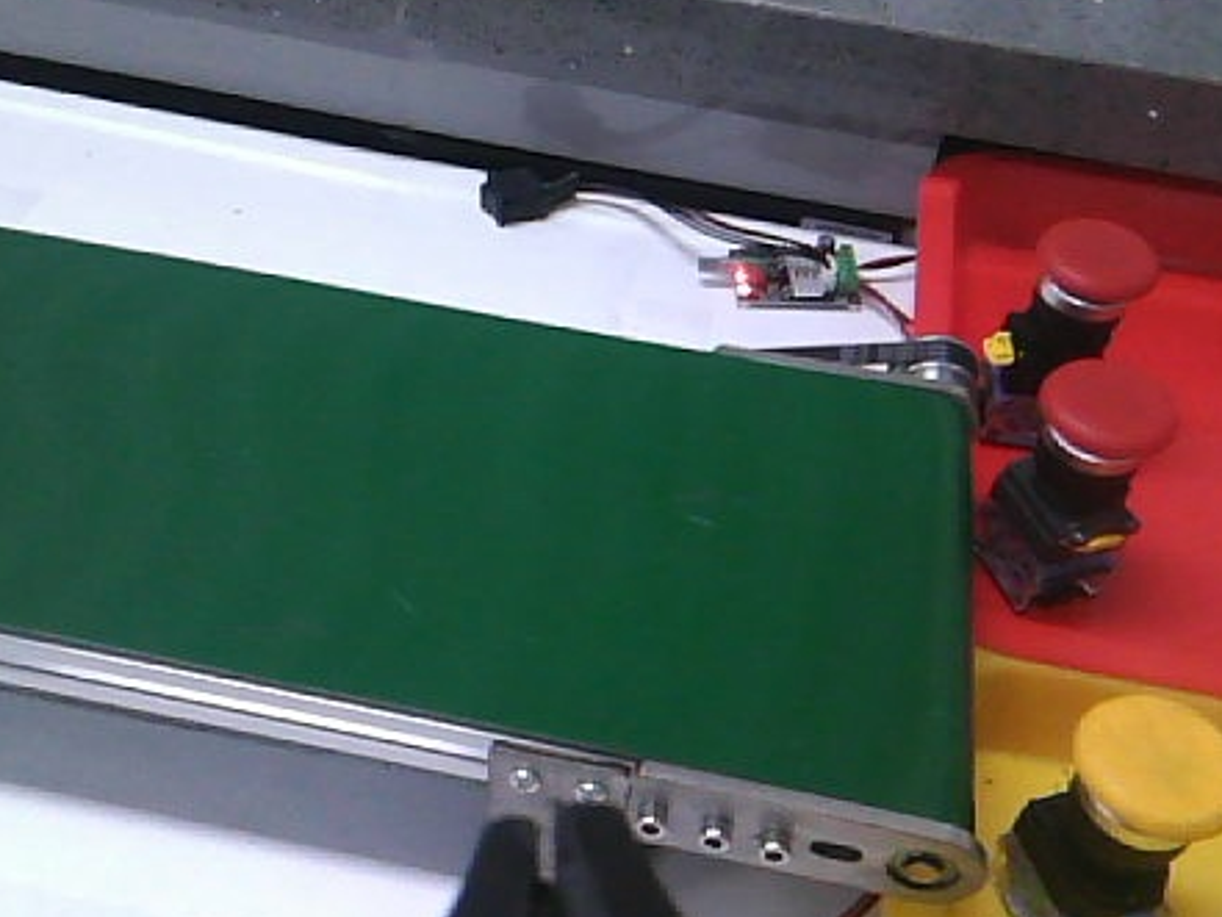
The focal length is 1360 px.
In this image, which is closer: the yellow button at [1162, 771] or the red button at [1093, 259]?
yellow button

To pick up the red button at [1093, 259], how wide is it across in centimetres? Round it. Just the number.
4

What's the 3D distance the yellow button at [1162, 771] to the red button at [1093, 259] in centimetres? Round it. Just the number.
19

